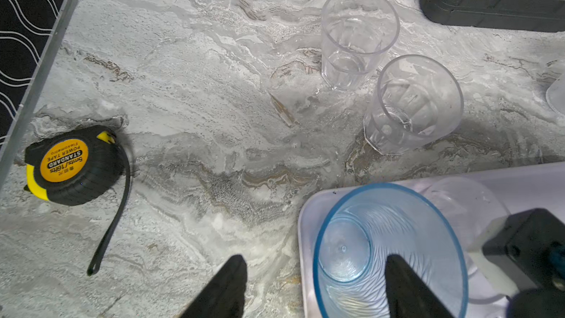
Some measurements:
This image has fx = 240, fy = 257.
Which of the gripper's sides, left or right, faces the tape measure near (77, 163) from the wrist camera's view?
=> Left
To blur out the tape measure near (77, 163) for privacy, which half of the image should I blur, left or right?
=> Left
